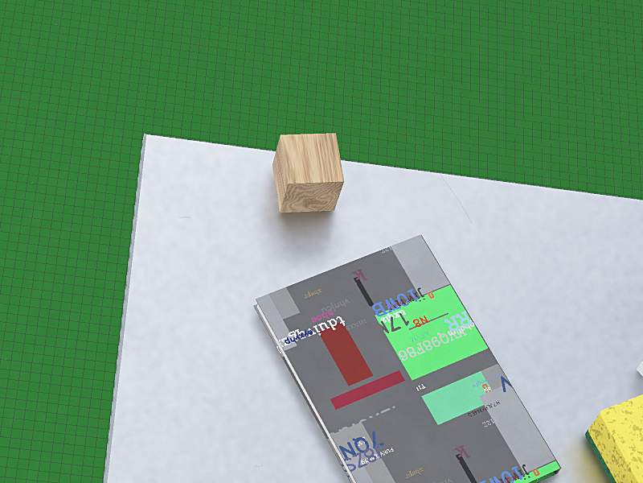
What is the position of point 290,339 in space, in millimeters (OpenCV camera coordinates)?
(-21, 65, 1252)

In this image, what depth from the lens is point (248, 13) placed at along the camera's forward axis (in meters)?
2.554

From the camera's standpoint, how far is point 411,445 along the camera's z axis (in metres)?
1.228

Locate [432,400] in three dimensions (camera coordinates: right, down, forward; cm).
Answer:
(7.4, 10.6, 124.7)

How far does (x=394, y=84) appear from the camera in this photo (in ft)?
8.320

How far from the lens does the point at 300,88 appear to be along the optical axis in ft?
8.225

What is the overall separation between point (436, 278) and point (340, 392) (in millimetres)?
115

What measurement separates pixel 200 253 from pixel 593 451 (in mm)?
299

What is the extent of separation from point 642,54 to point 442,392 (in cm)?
147.8

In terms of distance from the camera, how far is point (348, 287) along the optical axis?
1.279 m

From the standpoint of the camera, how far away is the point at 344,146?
247.2cm

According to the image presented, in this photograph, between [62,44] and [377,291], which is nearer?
[377,291]

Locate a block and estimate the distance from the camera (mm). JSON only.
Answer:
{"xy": [308, 172], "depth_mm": 1285}

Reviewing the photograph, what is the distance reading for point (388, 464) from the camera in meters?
1.219

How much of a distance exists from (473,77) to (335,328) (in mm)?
1348

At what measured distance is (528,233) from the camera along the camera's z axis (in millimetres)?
1338

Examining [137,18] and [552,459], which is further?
[137,18]
